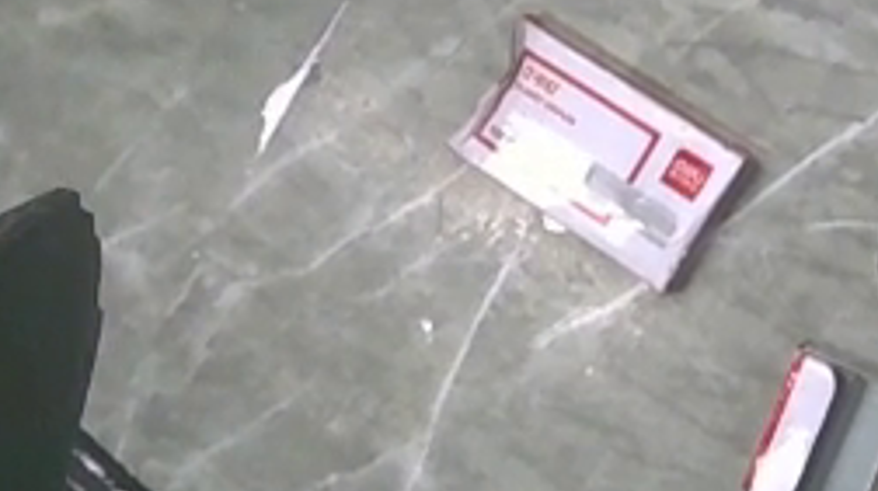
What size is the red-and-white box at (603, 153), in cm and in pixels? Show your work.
Actual span ≈ 6.2 cm
Edges: (500, 87), (708, 221)
Span in the image = sqrt((708 - 500)^2 + (221 - 87)^2) = 247 px
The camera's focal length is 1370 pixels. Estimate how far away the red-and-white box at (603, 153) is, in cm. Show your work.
Depth = focal length * actual span / span in the image = 1370 * 6.2 / 247 = 34.4 cm
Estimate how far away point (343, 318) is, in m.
0.372
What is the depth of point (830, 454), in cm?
31.5
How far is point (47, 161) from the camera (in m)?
0.410
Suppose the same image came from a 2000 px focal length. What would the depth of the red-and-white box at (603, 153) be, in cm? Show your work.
Depth = focal length * actual span / span in the image = 2000 * 6.2 / 247 = 50.2 cm
